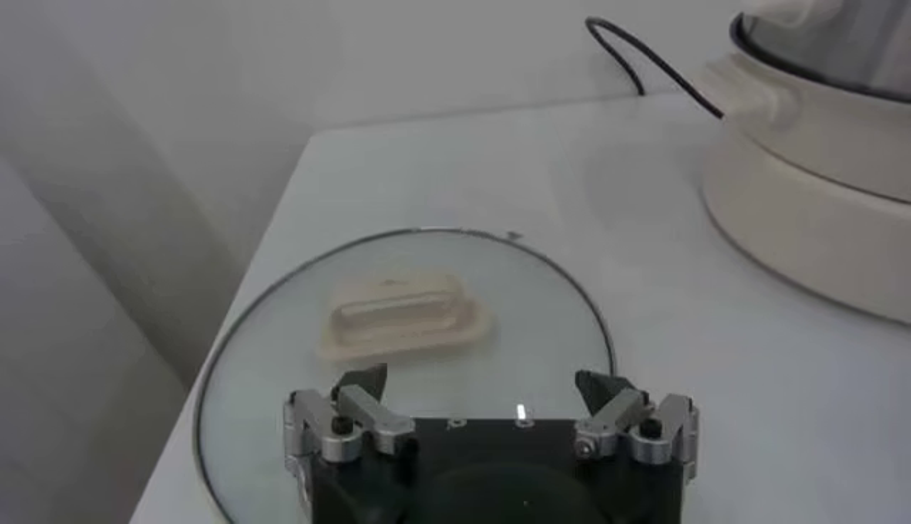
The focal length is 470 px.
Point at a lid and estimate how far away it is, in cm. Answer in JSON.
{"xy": [494, 378], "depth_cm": 30.6}
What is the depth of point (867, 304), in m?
0.31
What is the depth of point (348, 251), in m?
0.42
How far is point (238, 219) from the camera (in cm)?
69.2
